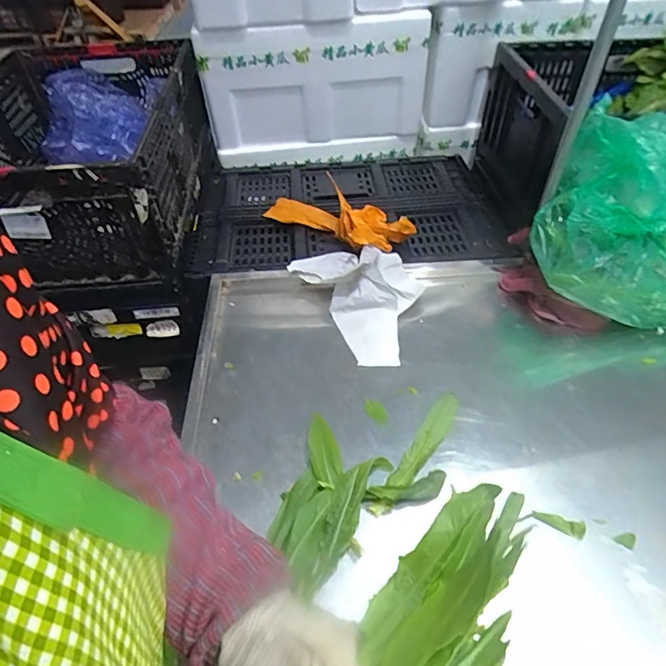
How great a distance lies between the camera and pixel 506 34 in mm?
977

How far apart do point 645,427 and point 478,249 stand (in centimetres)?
40.1

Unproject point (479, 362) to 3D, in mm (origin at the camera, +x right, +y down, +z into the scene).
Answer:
(219, 44, 697)

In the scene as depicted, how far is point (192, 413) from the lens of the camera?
0.621 meters

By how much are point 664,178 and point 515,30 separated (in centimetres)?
60.4

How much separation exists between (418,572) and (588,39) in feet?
3.568

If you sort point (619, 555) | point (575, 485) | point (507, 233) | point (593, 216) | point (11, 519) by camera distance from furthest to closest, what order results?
point (507, 233) > point (593, 216) > point (575, 485) > point (619, 555) > point (11, 519)

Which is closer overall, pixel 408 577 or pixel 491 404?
pixel 408 577

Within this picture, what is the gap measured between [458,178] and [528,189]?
0.493ft

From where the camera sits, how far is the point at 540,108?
0.802m

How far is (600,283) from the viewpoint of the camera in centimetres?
64.0

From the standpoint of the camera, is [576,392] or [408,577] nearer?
[408,577]

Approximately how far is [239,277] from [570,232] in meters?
0.515

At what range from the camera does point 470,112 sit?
1.092 metres

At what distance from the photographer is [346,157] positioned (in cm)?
109.2

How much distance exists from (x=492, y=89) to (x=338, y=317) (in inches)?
26.58

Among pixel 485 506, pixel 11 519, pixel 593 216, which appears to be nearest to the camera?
pixel 11 519

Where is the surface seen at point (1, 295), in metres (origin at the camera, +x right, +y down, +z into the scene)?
(-0.146, -0.016, 0.207)

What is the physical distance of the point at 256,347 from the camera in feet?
2.339

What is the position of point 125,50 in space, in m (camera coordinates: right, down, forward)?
(-0.484, -0.658, 1.091)

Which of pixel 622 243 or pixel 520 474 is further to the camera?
pixel 622 243

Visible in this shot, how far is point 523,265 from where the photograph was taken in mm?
779

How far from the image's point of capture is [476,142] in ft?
3.701
